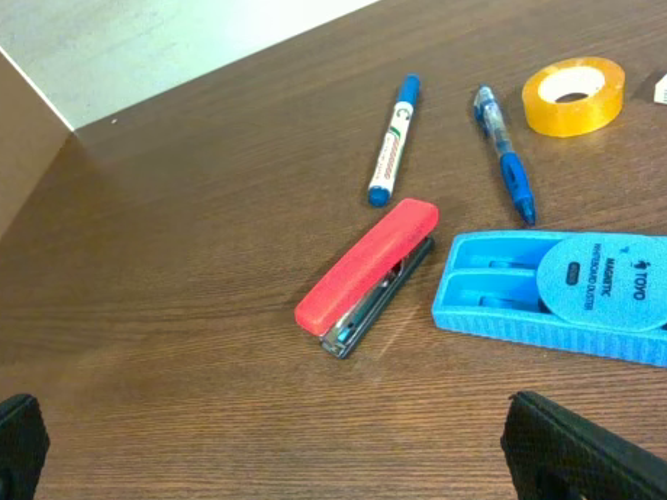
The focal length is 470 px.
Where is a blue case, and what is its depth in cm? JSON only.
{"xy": [614, 294], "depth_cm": 19.4}
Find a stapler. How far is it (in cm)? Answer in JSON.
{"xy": [340, 309], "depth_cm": 24.0}
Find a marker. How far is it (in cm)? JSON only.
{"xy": [398, 132], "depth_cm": 34.6}
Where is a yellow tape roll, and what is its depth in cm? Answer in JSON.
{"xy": [564, 116], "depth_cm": 28.5}
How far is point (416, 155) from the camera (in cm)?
34.2
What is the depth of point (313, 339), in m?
0.279
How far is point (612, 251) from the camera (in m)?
0.205
